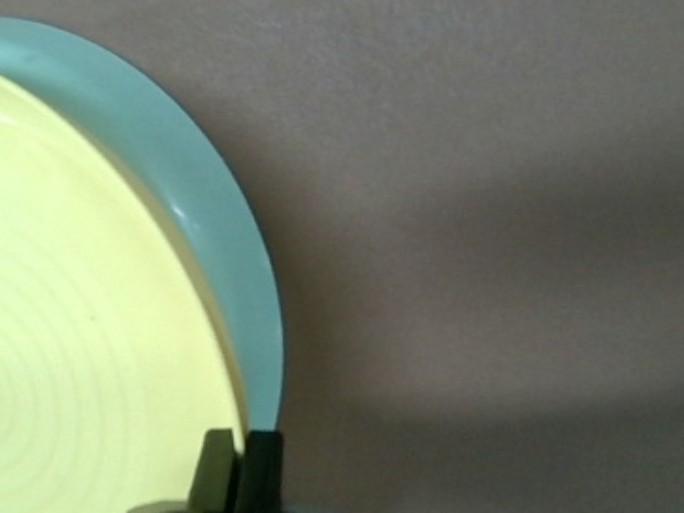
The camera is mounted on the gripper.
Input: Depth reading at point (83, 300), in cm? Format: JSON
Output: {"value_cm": 18.5}
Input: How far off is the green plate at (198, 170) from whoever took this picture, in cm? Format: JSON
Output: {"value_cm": 18.6}
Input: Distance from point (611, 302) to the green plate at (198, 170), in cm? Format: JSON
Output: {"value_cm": 10.6}
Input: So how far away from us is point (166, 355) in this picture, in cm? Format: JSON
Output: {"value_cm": 18.3}
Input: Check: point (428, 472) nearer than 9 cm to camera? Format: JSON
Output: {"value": false}
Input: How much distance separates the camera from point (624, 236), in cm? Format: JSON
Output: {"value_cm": 17.4}
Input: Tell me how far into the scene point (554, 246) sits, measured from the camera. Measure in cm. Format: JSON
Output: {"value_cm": 17.8}
